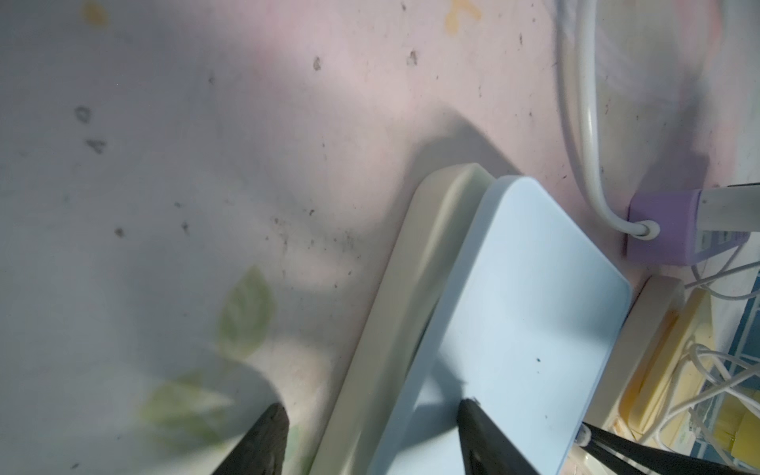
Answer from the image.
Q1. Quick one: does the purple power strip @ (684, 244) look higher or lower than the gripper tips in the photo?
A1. In the photo, the purple power strip @ (684, 244) appears higher than the gripper tips.

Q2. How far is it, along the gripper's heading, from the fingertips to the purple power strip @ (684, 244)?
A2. 9.9 cm in the pointing direction.

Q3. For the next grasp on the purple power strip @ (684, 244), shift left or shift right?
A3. Right, judging by the image.

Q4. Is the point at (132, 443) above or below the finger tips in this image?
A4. The point at (132, 443) appears below the finger tips in the image.

